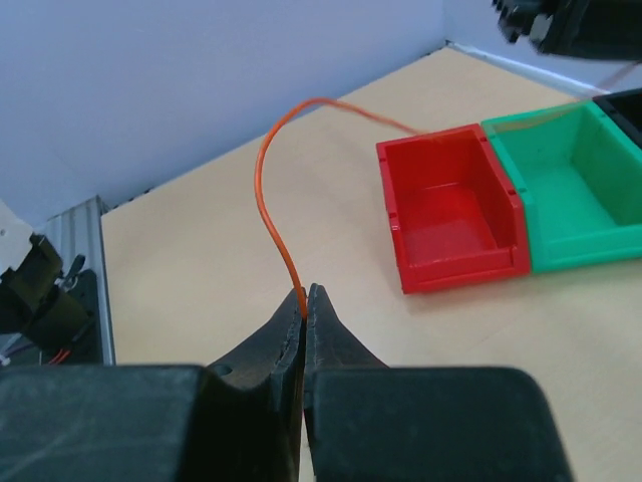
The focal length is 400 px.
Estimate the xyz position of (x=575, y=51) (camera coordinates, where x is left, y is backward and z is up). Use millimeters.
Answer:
(-116, -181, 89)

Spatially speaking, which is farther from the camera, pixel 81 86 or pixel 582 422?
pixel 81 86

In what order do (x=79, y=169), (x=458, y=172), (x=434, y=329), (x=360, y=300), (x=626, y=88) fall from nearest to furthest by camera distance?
(x=434, y=329) → (x=360, y=300) → (x=458, y=172) → (x=626, y=88) → (x=79, y=169)

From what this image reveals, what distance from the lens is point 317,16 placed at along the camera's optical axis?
666 mm

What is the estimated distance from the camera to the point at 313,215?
1.732 ft

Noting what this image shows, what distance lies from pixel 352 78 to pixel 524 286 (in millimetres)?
538

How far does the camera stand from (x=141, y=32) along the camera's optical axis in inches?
22.50

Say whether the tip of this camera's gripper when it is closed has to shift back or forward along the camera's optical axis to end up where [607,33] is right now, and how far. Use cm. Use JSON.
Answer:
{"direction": "forward", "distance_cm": 3.1}

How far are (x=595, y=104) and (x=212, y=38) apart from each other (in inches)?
21.05

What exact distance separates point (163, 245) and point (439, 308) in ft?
1.257

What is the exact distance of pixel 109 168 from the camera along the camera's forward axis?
66.6 centimetres

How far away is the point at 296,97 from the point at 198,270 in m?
0.396

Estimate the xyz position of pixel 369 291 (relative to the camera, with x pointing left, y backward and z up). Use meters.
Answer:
(-0.050, -0.427, -0.051)

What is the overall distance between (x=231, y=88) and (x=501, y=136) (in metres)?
0.447

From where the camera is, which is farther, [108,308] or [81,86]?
[81,86]

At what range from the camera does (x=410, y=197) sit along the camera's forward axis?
50.2 cm

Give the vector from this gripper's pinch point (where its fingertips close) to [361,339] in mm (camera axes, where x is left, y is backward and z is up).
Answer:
(-43, -241, -75)

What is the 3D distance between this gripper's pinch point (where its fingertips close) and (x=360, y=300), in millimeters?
279

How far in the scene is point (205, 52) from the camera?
0.624 meters

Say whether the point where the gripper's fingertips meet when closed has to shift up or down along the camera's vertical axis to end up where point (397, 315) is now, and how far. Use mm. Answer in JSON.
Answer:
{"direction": "down", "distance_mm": 53}

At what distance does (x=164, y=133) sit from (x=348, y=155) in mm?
321

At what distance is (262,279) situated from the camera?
473 millimetres

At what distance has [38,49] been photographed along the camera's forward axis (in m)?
0.534

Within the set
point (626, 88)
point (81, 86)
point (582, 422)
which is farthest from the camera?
point (81, 86)

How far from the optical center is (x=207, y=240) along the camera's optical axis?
542 millimetres

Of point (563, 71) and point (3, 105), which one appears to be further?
point (563, 71)

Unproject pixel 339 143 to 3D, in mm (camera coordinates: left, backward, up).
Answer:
(-26, -626, 159)
